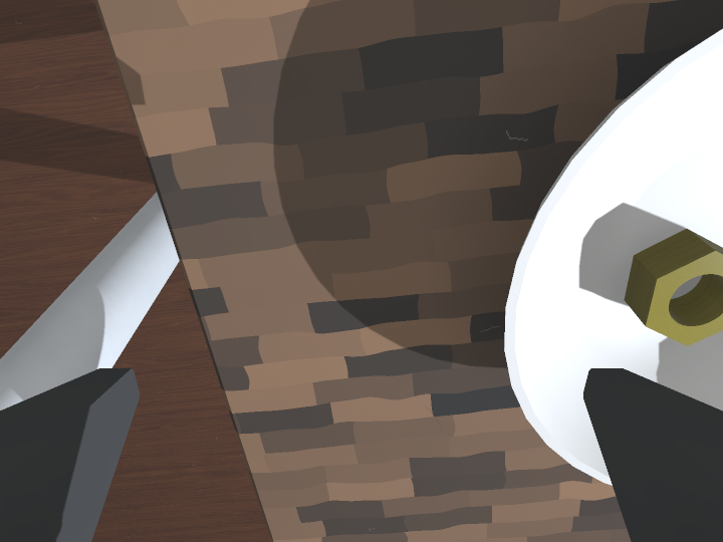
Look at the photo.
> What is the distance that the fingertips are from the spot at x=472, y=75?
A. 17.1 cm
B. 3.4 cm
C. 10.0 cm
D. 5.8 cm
C. 10.0 cm
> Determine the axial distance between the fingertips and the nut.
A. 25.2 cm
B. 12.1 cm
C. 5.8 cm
C. 5.8 cm
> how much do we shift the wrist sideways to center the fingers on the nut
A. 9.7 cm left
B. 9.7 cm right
B. 9.7 cm right
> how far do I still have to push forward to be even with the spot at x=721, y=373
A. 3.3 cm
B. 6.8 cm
B. 6.8 cm
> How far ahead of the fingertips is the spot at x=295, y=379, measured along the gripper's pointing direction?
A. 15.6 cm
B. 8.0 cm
B. 8.0 cm
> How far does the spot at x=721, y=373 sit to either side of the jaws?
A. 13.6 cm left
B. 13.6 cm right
B. 13.6 cm right
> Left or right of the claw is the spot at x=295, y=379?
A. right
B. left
B. left
